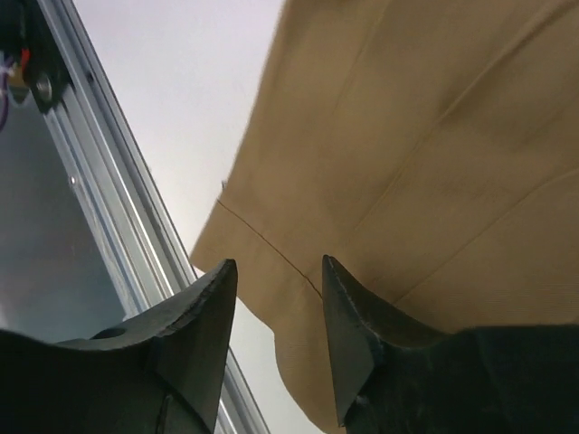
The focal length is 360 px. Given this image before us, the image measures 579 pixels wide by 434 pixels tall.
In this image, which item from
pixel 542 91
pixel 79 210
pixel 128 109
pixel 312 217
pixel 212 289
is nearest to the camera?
pixel 212 289

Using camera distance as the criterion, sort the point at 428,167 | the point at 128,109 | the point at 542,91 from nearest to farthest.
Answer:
the point at 542,91
the point at 428,167
the point at 128,109

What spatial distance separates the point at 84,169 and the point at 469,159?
1.254 ft

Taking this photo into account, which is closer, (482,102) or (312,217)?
(482,102)

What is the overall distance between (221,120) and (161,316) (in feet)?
0.636

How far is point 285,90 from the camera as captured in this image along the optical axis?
20.3 centimetres

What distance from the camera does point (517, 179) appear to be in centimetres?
14.2

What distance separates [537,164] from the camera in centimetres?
13.7

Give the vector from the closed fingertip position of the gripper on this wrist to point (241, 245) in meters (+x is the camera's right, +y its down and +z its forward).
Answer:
(-0.029, -0.002, 0.093)

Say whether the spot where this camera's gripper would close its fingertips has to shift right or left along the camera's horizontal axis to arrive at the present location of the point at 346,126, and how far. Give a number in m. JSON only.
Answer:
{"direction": "right", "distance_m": 0.034}

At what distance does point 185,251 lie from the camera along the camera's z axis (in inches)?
11.90

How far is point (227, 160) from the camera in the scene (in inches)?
10.12

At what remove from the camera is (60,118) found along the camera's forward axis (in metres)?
0.399

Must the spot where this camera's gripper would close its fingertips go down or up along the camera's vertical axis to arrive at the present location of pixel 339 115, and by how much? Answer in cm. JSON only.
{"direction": "up", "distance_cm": 7.3}

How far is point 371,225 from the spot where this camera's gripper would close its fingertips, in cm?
6.0

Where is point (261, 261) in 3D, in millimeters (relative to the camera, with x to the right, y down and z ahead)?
(-19, 28, 234)

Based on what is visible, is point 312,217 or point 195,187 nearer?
point 312,217

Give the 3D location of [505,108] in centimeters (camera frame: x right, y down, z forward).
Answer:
(8.5, -4.4, 14.1)

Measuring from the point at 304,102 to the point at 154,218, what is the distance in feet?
0.635

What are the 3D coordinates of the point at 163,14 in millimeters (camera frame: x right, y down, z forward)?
(-99, -159, 274)

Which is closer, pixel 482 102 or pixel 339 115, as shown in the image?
pixel 482 102

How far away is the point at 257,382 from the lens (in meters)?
0.275

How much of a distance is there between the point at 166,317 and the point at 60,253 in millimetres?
459

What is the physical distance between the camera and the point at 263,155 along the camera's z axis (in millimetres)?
222

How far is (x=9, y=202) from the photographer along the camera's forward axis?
1.753ft

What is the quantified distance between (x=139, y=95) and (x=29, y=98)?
0.235 m

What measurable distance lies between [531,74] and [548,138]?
25 millimetres
